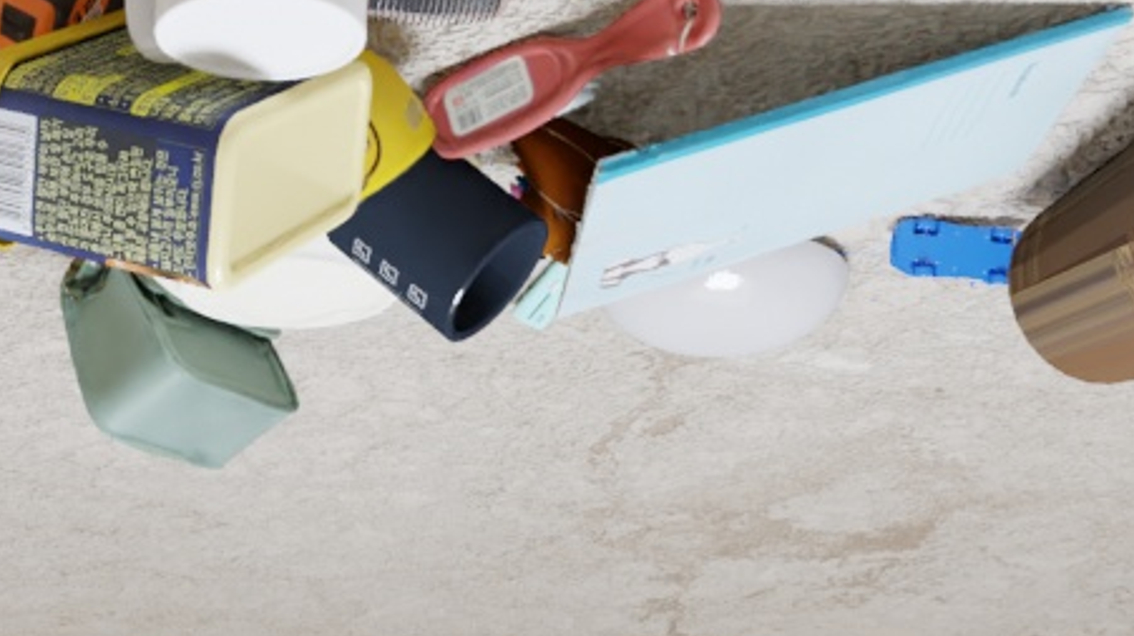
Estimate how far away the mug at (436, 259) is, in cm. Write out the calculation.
Edge pixels: (382, 187), (516, 297)
Real span ≈ 8.2 cm
Span in the image = √((516 - 382)² + (297 - 187)²) = 173 px
Focal length ≈ 2310 px
Depth = focal length · real span / span in the image = 2310 · 8.2 / 173 = 109.5 cm
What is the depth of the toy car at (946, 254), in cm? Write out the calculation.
Edge pixels: (889, 241), (1012, 256)
Real span ≈ 6.8 cm
Span in the image = √((1012 - 889)² + (256 - 241)²) = 124 px
Depth = focal length · real span / span in the image = 2310 · 6.8 / 124 = 126.7 cm
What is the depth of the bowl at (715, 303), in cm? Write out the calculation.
Edge pixels: (624, 333), (847, 262)
Real span ≈ 13.3 cm
Span in the image = √((847 - 624)² + (333 - 262)²) = 234 px
Depth = focal length · real span / span in the image = 2310 · 13.3 / 234 = 131.3 cm
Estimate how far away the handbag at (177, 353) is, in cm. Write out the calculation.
Edge pixels: (60, 298), (295, 409)
Real span ≈ 14.3 cm
Span in the image = √((295 - 60)² + (409 - 298)²) = 260 px
Depth = focal length · real span / span in the image = 2310 · 14.3 / 260 = 127.0 cm
